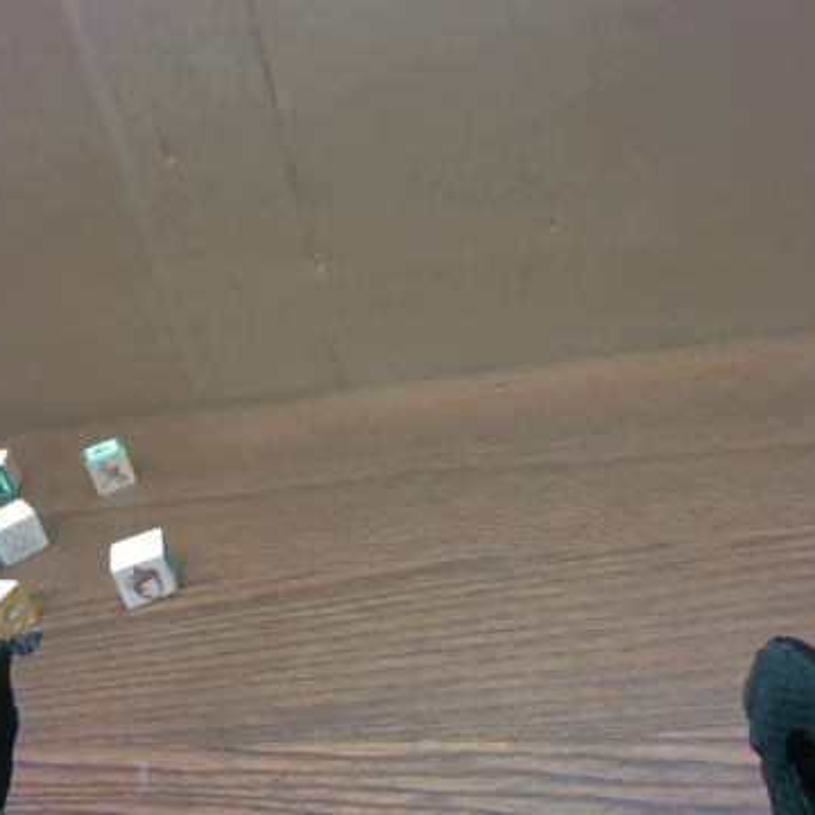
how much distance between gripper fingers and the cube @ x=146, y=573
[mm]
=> approx. 361 mm
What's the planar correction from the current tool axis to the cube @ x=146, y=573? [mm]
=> 147 mm to the left and 191 mm down
